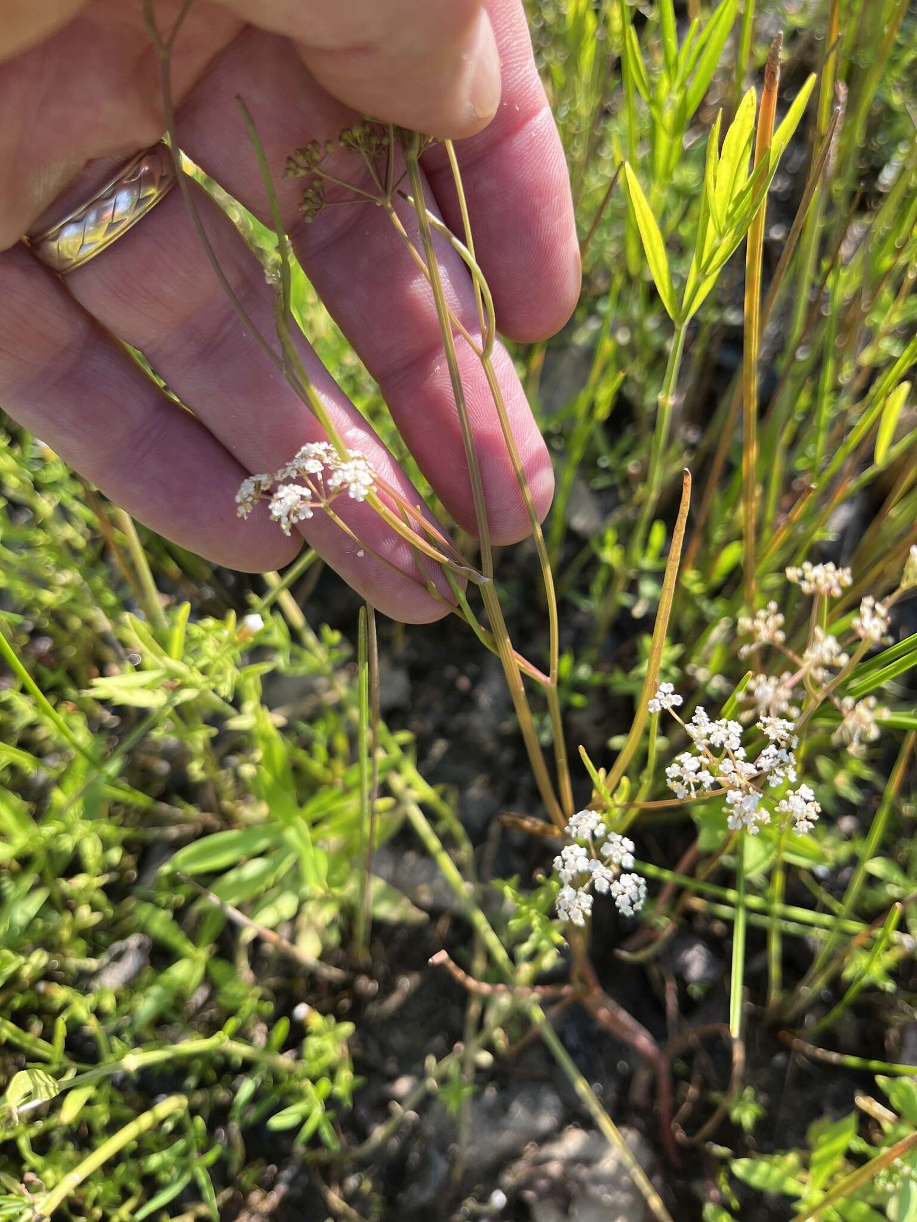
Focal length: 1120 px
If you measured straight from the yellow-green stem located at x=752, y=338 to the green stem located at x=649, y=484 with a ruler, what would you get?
4 centimeters
